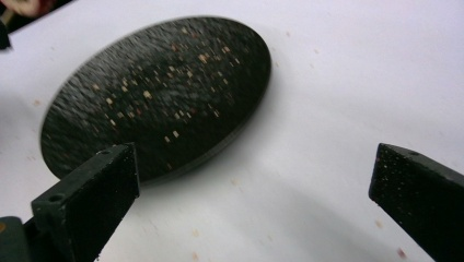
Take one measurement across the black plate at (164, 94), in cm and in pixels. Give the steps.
True size ≈ 19.7 cm
Opposite edges: (46, 161), (265, 46)
Size in pixels = √((265 - 46)² + (161 - 46)²) = 247 px
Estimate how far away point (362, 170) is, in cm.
14.5
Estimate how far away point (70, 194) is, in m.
0.057
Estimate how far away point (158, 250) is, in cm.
14.3
